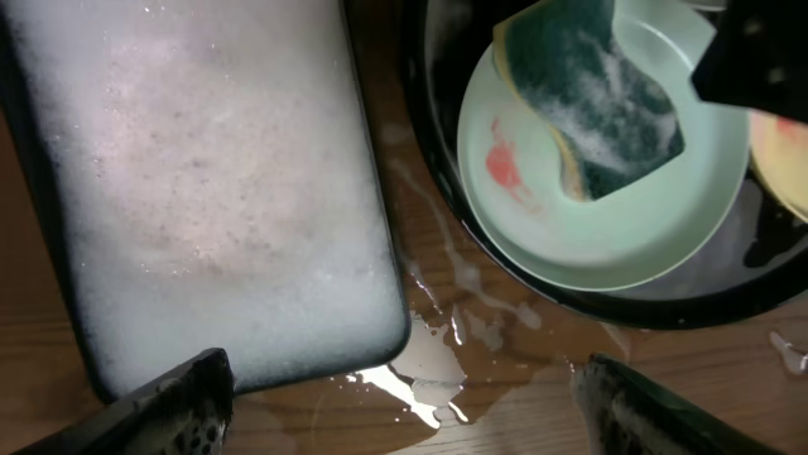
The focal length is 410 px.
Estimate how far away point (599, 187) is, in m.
0.238
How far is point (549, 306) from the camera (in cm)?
28.3
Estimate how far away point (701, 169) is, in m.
0.269
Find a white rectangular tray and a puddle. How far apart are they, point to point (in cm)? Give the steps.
White rectangular tray: at (202, 190), depth ≈ 24.5 cm
Puddle: at (429, 367), depth ≈ 28.4 cm
Gap in the image plane ≈ 18.3 cm
Depth gap = 28.4 - 24.5 = 3.9 cm
Straight-line distance = √(gap in the image plane² + depth gap²) = √(18.3² + 3.9²) = 18.7 cm
